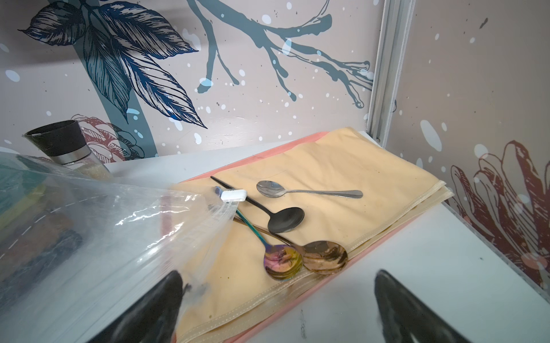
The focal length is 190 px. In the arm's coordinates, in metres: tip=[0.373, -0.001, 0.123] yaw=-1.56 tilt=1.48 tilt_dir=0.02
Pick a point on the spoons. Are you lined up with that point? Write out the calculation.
Spoons: pixel (286, 221)
Going straight down, the gripper lands: below the picture
Error right in the picture ≈ 0.006 m
Error up in the picture ≈ 0.128 m
Picture right, in the arm's axes = (cos(yaw), sin(yaw)) = (cos(-1.56), sin(-1.56)) = (0.011, -1.000)
Picture up, in the arm's axes = (-sin(yaw), cos(yaw)) = (1.000, 0.011)
Move = error right × picture right + error up × picture up = 0.006 × (0.011, -1.000) + 0.128 × (1.000, 0.011) = (0.128, -0.005) m
New position = tip + move = (0.373, -0.001) + (0.128, -0.005) = (0.501, -0.006) m
Distance to move = √(0.128² + (-0.005)²) = 0.128 m
Lined up (within 0.02 m)? 0.128 ≥ 0.02, so no
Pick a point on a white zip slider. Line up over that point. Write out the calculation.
White zip slider: pixel (234, 195)
Going straight down, the gripper lands: below the picture
Error right in the picture ≈ -0.056 m
Error up in the picture ≈ 0.132 m
Picture right, in the arm's axes = (cos(yaw), sin(yaw)) = (cos(-1.56), sin(-1.56)) = (0.011, -1.000)
Picture up, in the arm's axes = (-sin(yaw), cos(yaw)) = (1.000, 0.011)
Move = error right × picture right + error up × picture up = -0.056 × (0.011, -1.000) + 0.132 × (1.000, 0.011) = (0.131, 0.057) m
New position = tip + move = (0.373, -0.001) + (0.131, 0.057) = (0.504, 0.056) m
Distance to move = √(0.131² + 0.057²) = 0.143 m
Lined up already (within 0.02 m)? 0.143 ≥ 0.02, so no
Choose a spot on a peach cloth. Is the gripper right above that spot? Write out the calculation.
Peach cloth: pixel (357, 166)
Going straight down, the gripper lands: below the picture
Error right in the picture ≈ 0.139 m
Error up in the picture ≈ 0.248 m
Picture right, in the arm's axes = (cos(yaw), sin(yaw)) = (cos(-1.56), sin(-1.56)) = (0.011, -1.000)
Picture up, in the arm's axes = (-sin(yaw), cos(yaw)) = (1.000, 0.011)
Move = error right × picture right + error up × picture up = 0.139 × (0.011, -1.000) + 0.248 × (1.000, 0.011) = (0.250, -0.136) m
New position = tip + move = (0.373, -0.001) + (0.250, -0.136) = (0.623, -0.137) m
Distance to move = √(0.250² + (-0.136)²) = 0.285 m
Lined up (within 0.02 m)? 0.285 ≥ 0.02, so no
